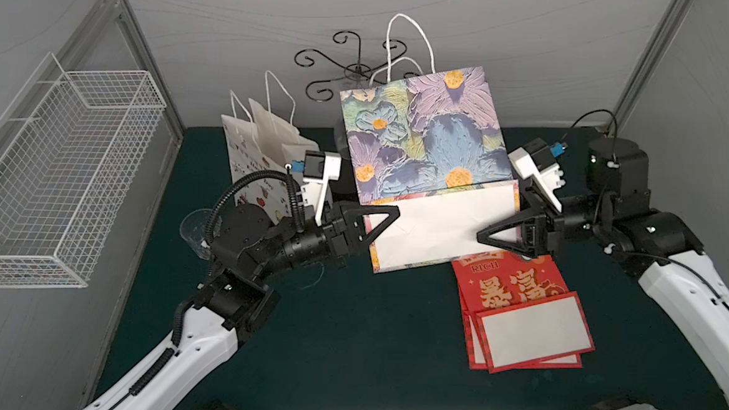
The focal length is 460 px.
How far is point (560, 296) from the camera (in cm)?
89.9
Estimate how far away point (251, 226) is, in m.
0.521
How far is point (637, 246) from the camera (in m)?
0.517
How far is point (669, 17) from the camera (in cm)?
99.6
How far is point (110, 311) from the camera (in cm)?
96.1
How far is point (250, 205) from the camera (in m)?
0.533
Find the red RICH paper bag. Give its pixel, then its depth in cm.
(474, 329), 87.4 cm
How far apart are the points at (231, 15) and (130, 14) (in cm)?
21.0
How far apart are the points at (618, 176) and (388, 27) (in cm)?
35.4
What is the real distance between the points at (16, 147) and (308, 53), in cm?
49.7
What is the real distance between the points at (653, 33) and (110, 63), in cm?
120.8
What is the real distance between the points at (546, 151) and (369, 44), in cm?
50.1
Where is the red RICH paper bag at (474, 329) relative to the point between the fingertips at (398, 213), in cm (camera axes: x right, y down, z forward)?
15.5, 24.6, 25.5
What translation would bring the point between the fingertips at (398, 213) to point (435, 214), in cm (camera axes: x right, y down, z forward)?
5.0, 0.2, -0.3
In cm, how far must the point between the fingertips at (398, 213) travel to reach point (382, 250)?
5.6
